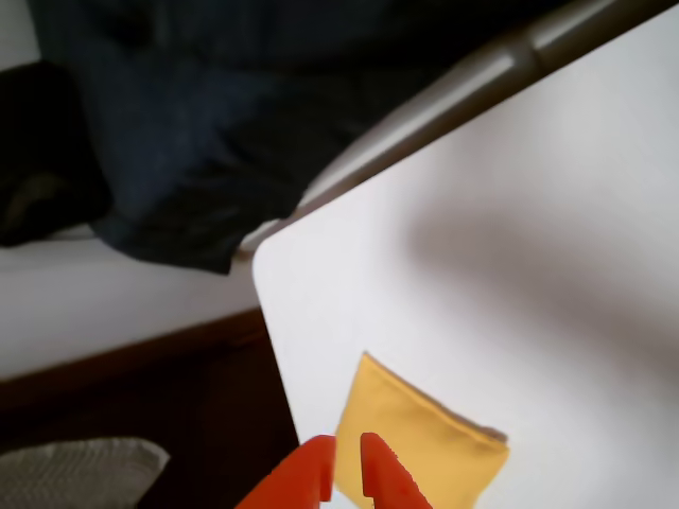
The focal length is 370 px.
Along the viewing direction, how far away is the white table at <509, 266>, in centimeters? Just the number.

19.5

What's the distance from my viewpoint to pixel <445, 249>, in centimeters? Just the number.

21.3

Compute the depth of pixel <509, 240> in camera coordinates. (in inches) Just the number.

7.6

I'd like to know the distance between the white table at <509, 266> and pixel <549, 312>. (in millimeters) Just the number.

29

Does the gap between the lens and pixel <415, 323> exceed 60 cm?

No

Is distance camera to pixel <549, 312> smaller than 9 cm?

No

